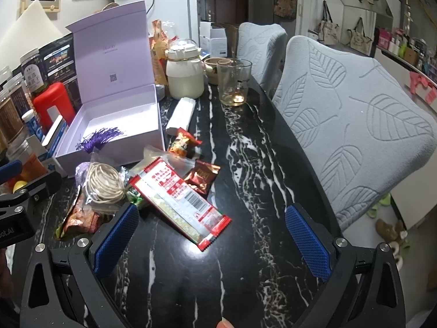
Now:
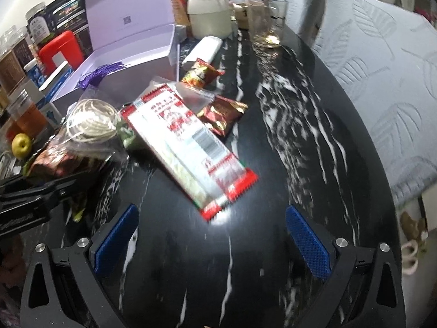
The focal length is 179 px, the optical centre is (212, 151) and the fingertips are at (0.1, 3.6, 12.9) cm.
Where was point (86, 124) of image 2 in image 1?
[100, 188]
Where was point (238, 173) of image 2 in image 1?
[218, 218]
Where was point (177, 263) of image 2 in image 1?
[187, 280]
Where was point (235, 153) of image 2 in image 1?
[214, 205]
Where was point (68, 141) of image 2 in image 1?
[89, 203]
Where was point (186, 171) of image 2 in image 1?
[184, 221]
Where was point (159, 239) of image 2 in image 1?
[172, 267]
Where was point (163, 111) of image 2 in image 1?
[162, 180]
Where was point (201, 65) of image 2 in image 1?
[184, 136]
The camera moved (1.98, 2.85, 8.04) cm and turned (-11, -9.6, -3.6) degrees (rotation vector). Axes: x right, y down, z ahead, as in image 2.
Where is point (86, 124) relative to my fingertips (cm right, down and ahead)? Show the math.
Match in image 1: (100, 188)
Lens distortion: too large to triangulate
Estimated depth ≈ 15.5 cm
Right of the camera ≈ -13.5 cm
Down from the camera ≈ -2.9 cm
From the fingertips = (right, down, depth) - fingertips = (-13.5, -2.9, 15.5) - (0.1, 3.6, 12.9) = (-13.6, -6.5, 2.6) cm
If I closed now, would that point be between the fingertips? no
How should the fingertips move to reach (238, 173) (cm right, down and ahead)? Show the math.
Match in image 1: (218, 218)
Lens distortion: too large to triangulate
Estimated depth ≈ 15.0 cm
Right of the camera = (x - centre x) × depth / focal length = (238 - 212) × 15.0 / 179 = 2.2 cm
Down from the camera = (y - centre y) × depth / focal length = (173 - 151) × 15.0 / 179 = 1.8 cm
From the fingertips = (right, down, depth) - fingertips = (2.2, 1.8, 15.0) - (0.1, 3.6, 12.9) = (2.1, -1.8, 2.1) cm
If I closed now, would that point be between the fingertips? no
